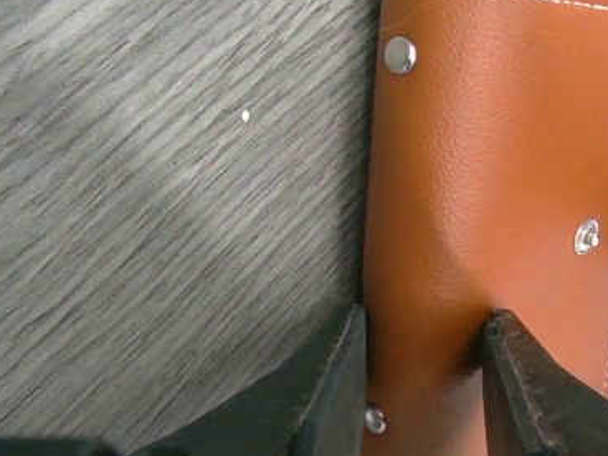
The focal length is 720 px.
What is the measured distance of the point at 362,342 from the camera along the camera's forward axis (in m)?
0.130

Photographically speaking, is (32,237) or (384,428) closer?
(32,237)

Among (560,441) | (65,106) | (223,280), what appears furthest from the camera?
(223,280)

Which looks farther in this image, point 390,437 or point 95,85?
point 390,437

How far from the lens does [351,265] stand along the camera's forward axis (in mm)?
151

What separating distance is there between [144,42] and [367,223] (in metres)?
0.053

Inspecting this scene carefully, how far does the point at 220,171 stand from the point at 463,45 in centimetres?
4.6

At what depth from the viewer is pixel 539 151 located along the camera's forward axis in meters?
0.130

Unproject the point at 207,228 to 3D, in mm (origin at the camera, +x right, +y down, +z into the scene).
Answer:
(-16, 0, 128)

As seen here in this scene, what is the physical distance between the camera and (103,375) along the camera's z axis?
12.4cm

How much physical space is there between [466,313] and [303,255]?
0.111ft

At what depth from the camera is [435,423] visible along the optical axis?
0.142 meters

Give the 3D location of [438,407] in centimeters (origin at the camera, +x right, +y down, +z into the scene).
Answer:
(2.7, 3.6, 14.1)

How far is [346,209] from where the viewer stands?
0.146 meters

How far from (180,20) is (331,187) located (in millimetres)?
43

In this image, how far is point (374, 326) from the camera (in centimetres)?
14.3

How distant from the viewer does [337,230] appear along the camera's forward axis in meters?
0.146

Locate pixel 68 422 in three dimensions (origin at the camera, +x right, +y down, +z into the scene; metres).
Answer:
(-0.037, 0.031, 0.122)

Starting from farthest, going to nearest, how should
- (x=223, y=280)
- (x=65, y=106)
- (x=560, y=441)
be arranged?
1. (x=223, y=280)
2. (x=65, y=106)
3. (x=560, y=441)

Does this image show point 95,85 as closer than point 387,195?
Yes

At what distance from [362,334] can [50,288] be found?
0.053m

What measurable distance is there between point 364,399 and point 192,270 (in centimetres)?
4.0

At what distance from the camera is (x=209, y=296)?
13.2 centimetres
